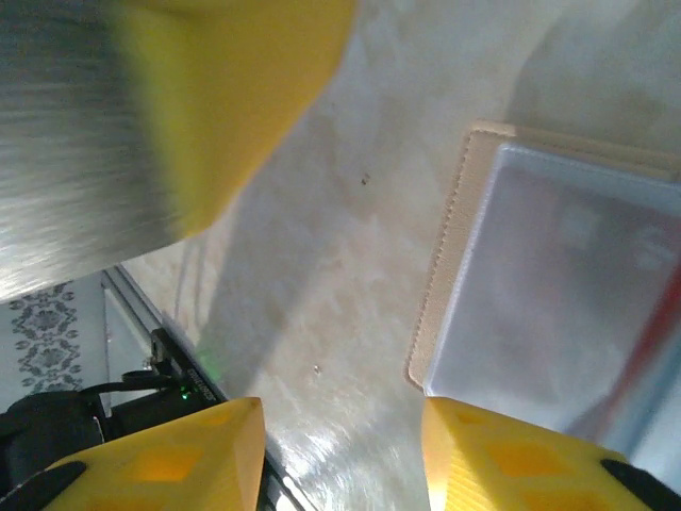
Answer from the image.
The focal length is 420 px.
Q1. Estimate how far from the lens point (x=304, y=309) is.
[a] 107 cm
[b] 23 cm
[c] 49 cm
[d] 11 cm
A1. [b]

Q2. At what distance from the camera does point (x=385, y=40) appear?
[a] 10 cm
[b] 16 cm
A2. [b]

Q3. In this picture, how far from the camera is point (x=201, y=165)?
[a] 2 cm
[b] 5 cm
[c] 20 cm
[d] 10 cm
A3. [b]

Q4. How far away does point (x=265, y=418) sit from the point where this was shot?
[a] 28 cm
[b] 54 cm
A4. [a]

Q5. Checking: how far is point (x=514, y=75) from my camera right now?
[a] 6 cm
[b] 2 cm
[c] 3 cm
[d] 13 cm
A5. [d]

Q6. Quick one: depth of point (x=316, y=223)?
[a] 33 cm
[b] 52 cm
[c] 82 cm
[d] 21 cm
A6. [d]

Q7. depth of point (x=616, y=176)
[a] 6 cm
[b] 11 cm
A7. [b]

